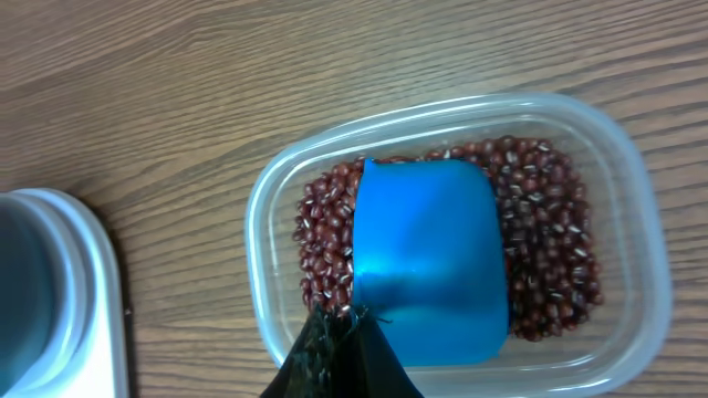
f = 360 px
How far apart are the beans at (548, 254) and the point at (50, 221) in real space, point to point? 304 mm
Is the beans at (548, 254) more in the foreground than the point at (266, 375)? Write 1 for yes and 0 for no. 1
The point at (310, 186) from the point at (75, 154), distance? 235 mm
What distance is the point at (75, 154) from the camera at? 287 mm
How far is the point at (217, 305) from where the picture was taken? 248 mm
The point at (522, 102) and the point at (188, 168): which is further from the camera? the point at (188, 168)
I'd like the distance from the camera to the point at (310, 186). 170 mm
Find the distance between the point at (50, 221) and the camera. 242 mm
